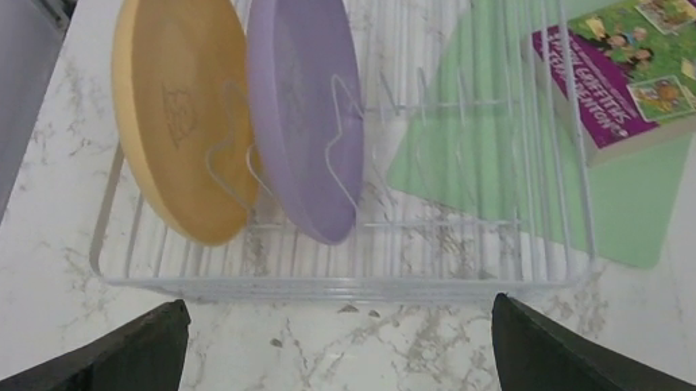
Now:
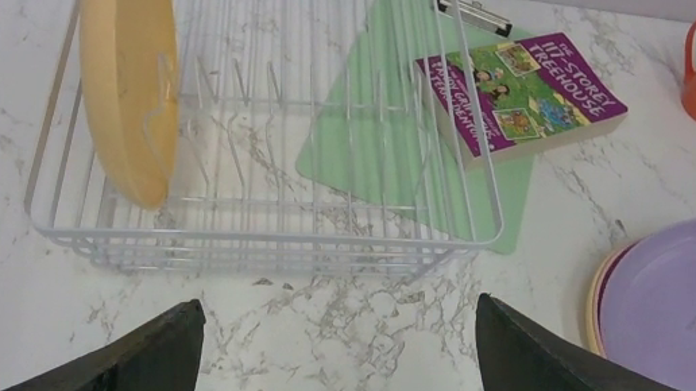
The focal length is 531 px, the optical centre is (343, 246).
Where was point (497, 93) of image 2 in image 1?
[635, 61]
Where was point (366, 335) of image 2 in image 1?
[459, 368]
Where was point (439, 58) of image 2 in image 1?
[556, 28]
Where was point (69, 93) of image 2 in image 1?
hidden
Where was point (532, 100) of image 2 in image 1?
[686, 63]
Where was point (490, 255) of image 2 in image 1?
[622, 270]
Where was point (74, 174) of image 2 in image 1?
hidden
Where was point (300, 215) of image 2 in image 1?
[389, 233]
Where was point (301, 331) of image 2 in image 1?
[386, 363]
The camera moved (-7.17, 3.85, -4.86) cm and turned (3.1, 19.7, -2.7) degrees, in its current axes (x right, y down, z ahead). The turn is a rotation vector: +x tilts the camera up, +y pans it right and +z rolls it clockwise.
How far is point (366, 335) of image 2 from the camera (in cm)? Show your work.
Same point in image 1: (459, 368)
Lens distortion: small
Without the rotation = (459, 368) rotated by (-3.1, -19.7, 2.7) degrees = (268, 398)
Parallax in x = 268 − 366 = -98 px
Pixels from centre = 268 − 343 = -75 px
Depth = (focal length × move right − pixels from centre × move ahead) ÷ parallax = (531 × (-7.17) − (-75) × (-4.86)) ÷ (-98) = (-3807.27 − 364.5) ÷ (-98) = -4171.77 ÷ (-98) = 42.6 cm
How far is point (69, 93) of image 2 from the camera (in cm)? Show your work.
Same point in image 1: hidden, so can't triangulate
Depth ≈ 48.4 cm
